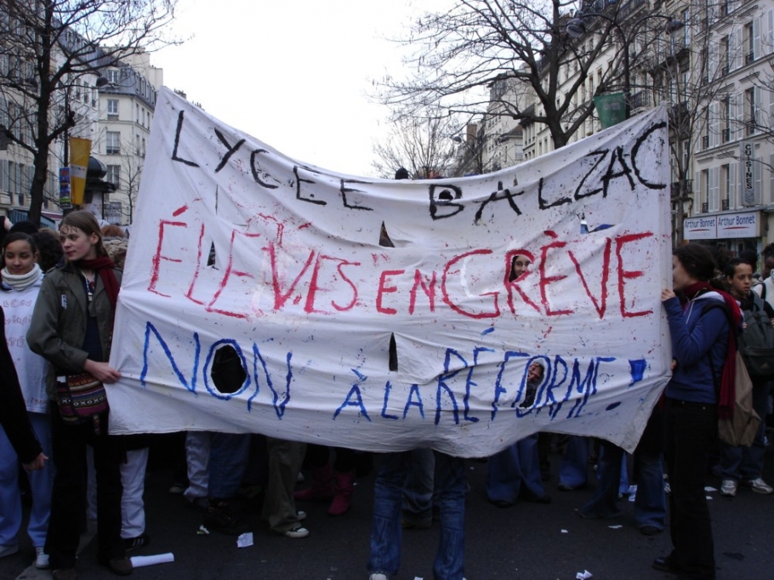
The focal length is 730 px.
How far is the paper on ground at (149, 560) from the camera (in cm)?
427.3
